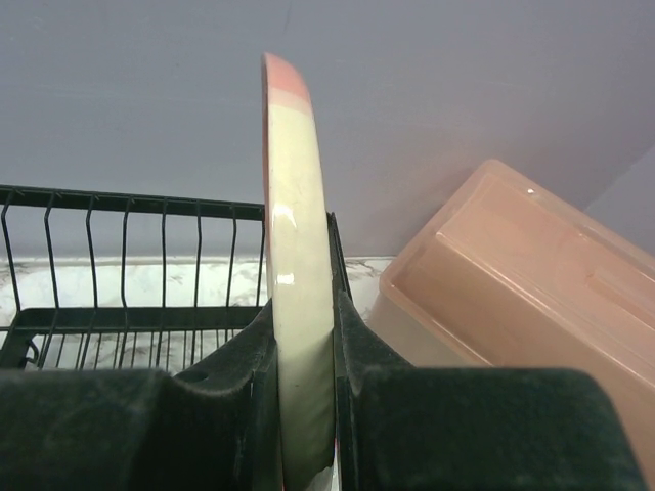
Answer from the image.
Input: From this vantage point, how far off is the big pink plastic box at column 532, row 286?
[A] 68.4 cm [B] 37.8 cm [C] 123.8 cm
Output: [B] 37.8 cm
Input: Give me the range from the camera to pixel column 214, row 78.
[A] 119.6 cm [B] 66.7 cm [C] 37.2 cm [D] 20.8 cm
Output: [C] 37.2 cm
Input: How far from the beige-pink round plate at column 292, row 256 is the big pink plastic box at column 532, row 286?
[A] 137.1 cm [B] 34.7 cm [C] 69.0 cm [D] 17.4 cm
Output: [B] 34.7 cm
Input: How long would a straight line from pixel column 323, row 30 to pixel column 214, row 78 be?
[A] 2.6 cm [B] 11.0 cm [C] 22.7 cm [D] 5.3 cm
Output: [B] 11.0 cm
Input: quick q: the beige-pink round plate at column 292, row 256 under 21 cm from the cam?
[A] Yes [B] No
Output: [A] Yes
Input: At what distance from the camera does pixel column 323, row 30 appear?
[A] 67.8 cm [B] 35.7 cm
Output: [B] 35.7 cm
